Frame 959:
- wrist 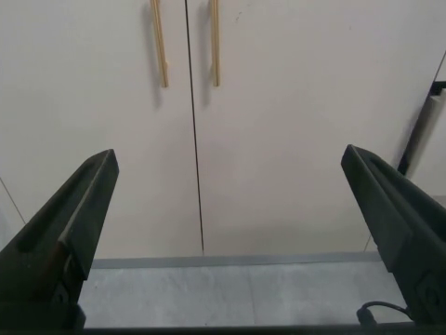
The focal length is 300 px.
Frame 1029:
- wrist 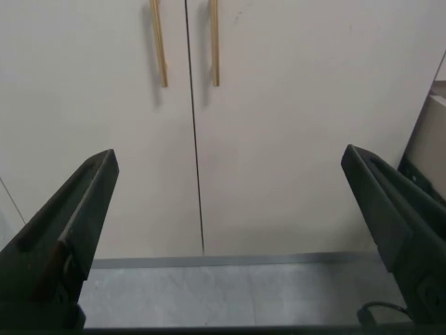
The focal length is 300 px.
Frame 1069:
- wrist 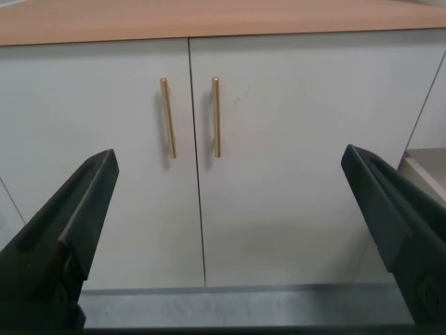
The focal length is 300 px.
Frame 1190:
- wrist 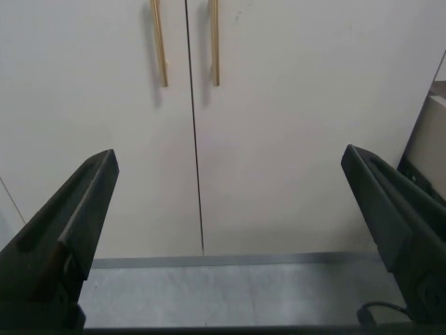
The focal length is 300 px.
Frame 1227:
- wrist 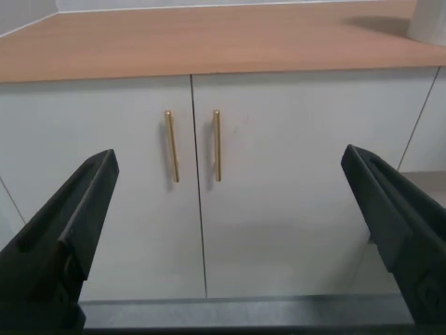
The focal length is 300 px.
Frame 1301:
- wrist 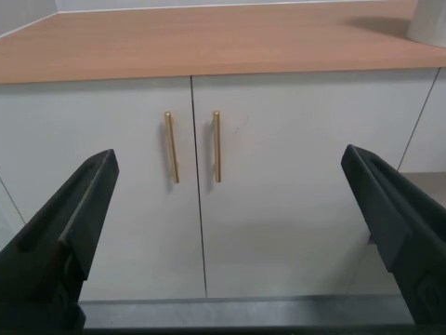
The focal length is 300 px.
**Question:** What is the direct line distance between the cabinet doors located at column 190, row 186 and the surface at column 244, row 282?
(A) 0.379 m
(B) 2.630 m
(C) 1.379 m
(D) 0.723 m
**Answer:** (A)

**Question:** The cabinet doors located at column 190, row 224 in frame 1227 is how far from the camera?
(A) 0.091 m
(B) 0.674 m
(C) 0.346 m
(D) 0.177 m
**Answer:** (B)

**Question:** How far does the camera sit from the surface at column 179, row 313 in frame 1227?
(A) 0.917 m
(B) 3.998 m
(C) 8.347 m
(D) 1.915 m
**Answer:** (A)

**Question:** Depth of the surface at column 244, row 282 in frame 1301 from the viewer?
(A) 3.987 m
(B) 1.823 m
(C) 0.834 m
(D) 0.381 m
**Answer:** (C)

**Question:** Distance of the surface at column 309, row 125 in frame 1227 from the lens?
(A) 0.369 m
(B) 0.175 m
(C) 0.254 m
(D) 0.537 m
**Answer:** (D)

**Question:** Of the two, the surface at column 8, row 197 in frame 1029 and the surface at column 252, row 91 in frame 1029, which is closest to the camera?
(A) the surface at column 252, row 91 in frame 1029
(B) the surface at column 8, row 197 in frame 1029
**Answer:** (A)

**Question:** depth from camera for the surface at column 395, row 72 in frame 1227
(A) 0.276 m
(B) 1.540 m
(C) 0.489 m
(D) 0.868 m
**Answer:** (C)

